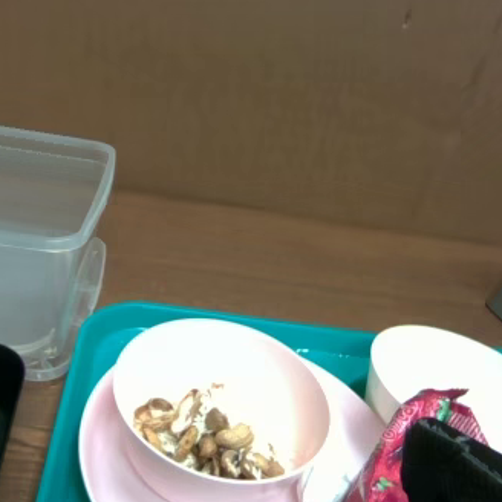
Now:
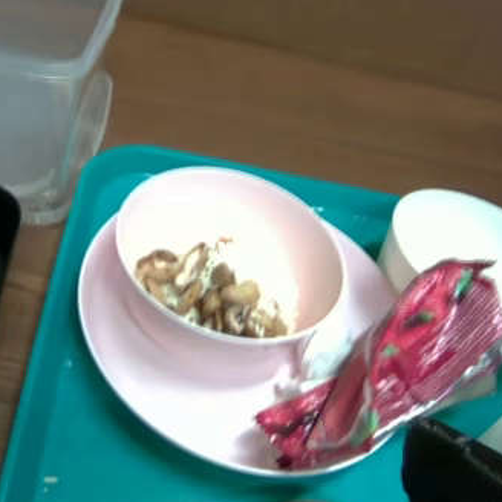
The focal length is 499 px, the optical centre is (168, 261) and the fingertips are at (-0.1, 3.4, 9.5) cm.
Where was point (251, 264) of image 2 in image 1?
[245, 408]
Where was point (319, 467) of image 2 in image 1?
out of view
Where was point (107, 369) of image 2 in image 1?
out of view
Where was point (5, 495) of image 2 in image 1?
out of view
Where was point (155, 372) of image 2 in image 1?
out of view
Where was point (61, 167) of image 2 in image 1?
[61, 326]
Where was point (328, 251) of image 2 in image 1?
[313, 390]
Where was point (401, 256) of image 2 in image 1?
[384, 390]
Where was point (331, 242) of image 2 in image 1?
[315, 380]
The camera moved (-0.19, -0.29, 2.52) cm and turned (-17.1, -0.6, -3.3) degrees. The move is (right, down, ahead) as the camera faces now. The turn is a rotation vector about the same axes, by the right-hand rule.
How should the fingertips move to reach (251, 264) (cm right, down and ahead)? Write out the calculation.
Match in image 1: (245, 408)
Lens distortion: small
Corrected for the turn = (245, 408) rotated by (17.1, 0.6, 3.3) degrees = (243, 259)
Disparity in x = 243 - 251 = -8 px, too small to triangulate
Depth ≈ 30.1 cm
Right of the camera = (x - centre x) · depth / focal length = (251 - 168) · 30.1 / 499 = 5.0 cm
Down from the camera = (y - centre y) · depth / focal length = (264 - 261) · 30.1 / 499 = 0.2 cm
Offset = (right, down, depth) - fingertips = (5.0, 0.2, 30.1) - (-0.1, 3.4, 9.5) = (5.1, -3.2, 20.6) cm
Between the fingers? no
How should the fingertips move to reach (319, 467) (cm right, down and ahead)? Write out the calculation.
Match in image 1: out of view, so can't triangulate
Depth ≈ 20.0 cm
Right of the camera = (x - centre x) · depth / focal length = (319 - 168) · 20.0 / 499 = 6.1 cm
Down from the camera = (y - centre y) · depth / focal length = (467 - 261) · 20.0 / 499 = 8.3 cm
Offset = (right, down, depth) - fingertips = (6.1, 8.3, 20.0) - (-0.1, 3.4, 9.5) = (6.2, 4.9, 10.5) cm
Between the fingers? no
